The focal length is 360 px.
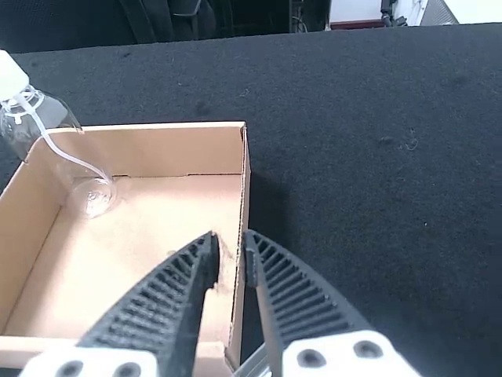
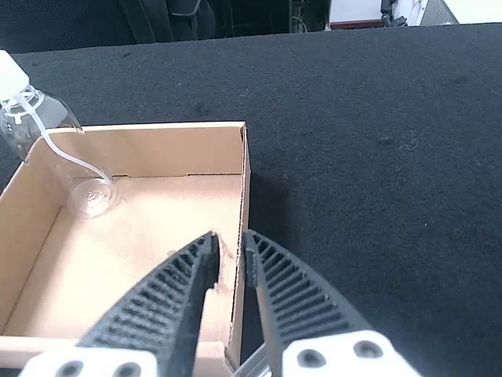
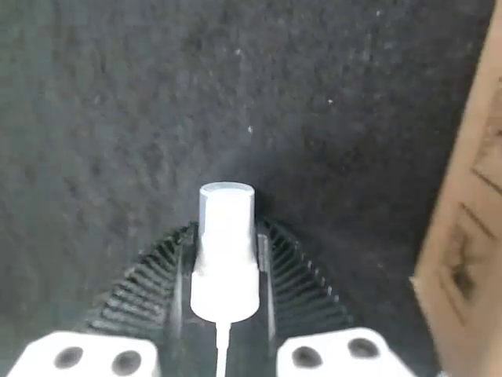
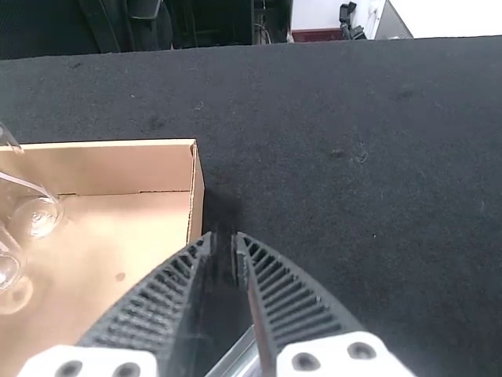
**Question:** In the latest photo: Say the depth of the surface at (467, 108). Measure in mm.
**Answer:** Somewhere near 320 mm.

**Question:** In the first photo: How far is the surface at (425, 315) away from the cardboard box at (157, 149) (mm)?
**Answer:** It's about 205 mm.

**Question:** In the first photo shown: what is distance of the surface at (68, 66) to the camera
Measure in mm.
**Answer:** 386 mm from the camera.

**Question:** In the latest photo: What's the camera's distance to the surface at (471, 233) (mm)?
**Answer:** It's 250 mm away.

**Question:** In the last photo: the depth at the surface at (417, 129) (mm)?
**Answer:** Roughly 307 mm.

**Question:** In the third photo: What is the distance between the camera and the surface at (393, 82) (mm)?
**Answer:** Roughly 110 mm.

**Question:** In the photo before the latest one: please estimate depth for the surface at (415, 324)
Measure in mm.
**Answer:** 138 mm.

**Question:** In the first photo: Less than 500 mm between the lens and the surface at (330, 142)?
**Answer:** Yes

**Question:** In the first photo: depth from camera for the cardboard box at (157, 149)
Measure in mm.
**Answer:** The camera is 267 mm from the cardboard box at (157, 149).

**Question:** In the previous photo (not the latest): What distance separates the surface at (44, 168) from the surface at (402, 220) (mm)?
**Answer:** Looks like 138 mm.

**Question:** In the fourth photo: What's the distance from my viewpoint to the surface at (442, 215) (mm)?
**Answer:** Around 258 mm.

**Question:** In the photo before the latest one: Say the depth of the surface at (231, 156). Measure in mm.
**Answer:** 128 mm, roughly.

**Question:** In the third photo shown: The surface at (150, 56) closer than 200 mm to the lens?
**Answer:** Yes

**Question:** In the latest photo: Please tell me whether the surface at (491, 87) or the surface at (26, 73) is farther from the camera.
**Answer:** I'd go with the surface at (26, 73).

